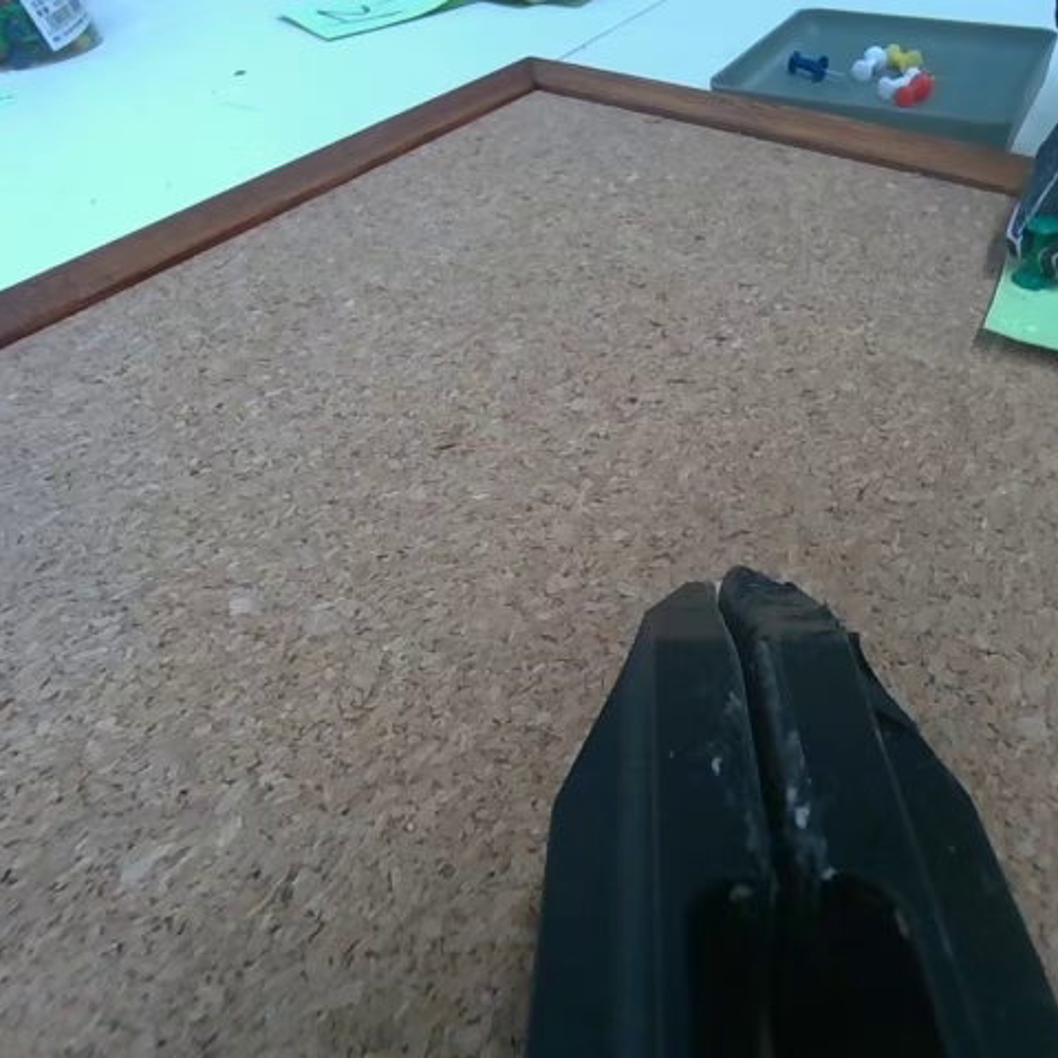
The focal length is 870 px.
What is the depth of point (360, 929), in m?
0.088
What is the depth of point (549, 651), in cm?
11.1
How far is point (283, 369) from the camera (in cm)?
15.8
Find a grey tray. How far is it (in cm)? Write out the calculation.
Pixel: (763, 62)
Edge pixels: (765, 37), (1037, 92)
Apparent span = √((1037 - 765)² + (92 - 37)²) = 278 px
Physical span ≈ 9.1 cm
Depth = focal length · physical span / apparent span = 870 · 9.1 / 278 = 28.5 cm
